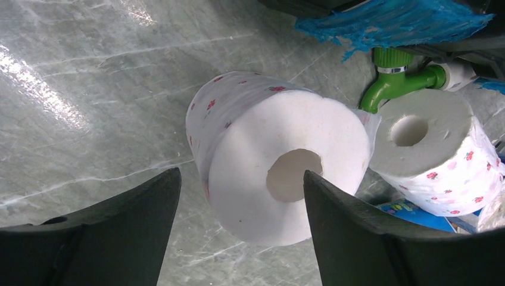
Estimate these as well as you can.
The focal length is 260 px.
Question: Someone says the green plastic fitting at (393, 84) is farther from the camera than the white paper towel roll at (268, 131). Are they right?
Answer: Yes

Question: If I pad the canvas so the green plastic fitting ends up centred, which side needs the extra padding, right or left?
Answer: Right

Question: If the image were rotated 90 degrees clockwise, would the green plastic fitting be above or below the white paper towel roll?
Answer: Below

Question: Suppose you tipped the photo onto its side so its top edge faced right. Which of the white paper towel roll or the green plastic fitting would sit nearer the left edge?
Answer: The white paper towel roll

